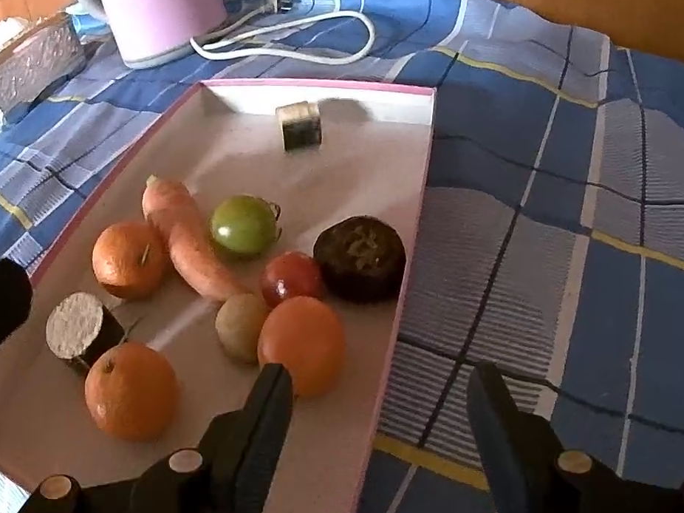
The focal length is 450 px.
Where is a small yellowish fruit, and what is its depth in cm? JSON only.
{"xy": [239, 325], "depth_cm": 17.9}
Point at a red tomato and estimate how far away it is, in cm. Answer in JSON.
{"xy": [291, 277], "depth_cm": 19.2}
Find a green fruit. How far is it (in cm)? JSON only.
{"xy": [243, 223], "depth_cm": 21.3}
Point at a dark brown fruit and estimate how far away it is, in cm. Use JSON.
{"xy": [360, 259], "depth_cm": 19.9}
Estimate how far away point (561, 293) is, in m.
0.212
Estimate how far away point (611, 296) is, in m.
0.210
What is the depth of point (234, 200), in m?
0.218
